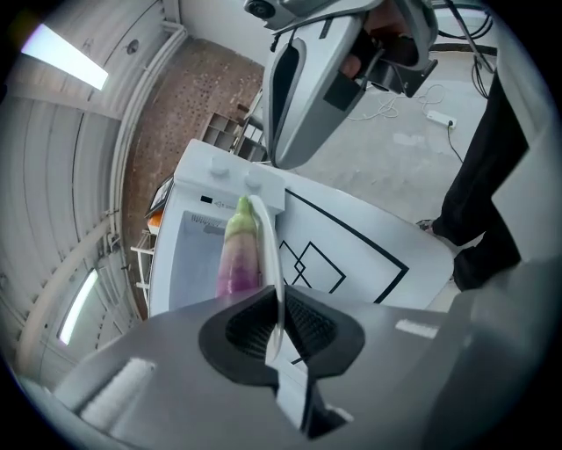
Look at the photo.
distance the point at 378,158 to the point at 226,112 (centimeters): 247.7
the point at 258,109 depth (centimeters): 164.0
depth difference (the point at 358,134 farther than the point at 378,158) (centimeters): 15.4
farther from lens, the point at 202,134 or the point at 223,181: point at 202,134
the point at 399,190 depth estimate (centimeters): 73.7
